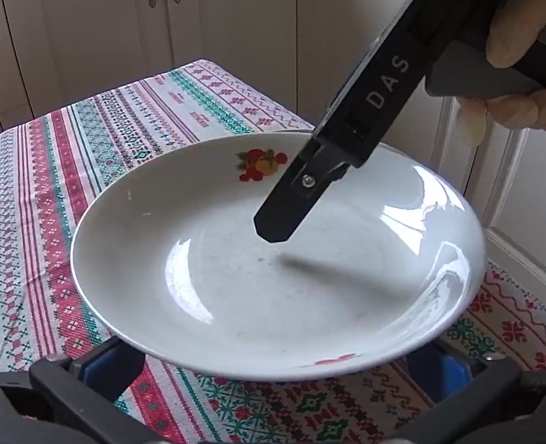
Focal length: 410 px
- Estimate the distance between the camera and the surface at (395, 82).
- About 123 millimetres
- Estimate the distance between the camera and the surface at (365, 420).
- About 173 millimetres
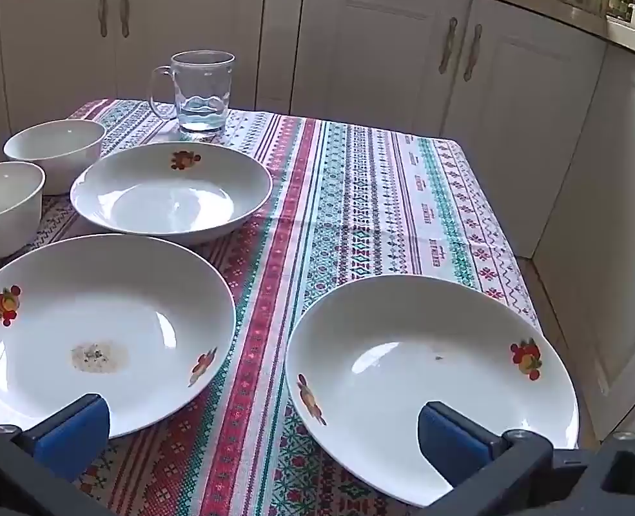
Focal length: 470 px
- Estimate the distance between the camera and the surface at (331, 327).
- About 299 millimetres
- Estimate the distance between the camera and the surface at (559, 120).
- About 1077 millimetres
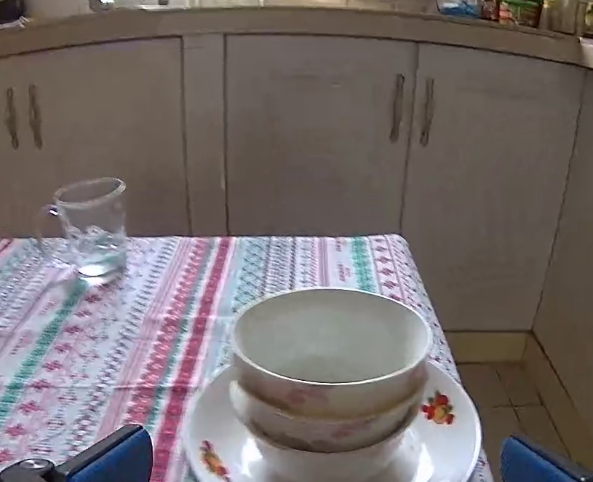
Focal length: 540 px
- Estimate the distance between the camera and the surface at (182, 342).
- About 467 millimetres
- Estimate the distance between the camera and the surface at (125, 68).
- About 1030 millimetres
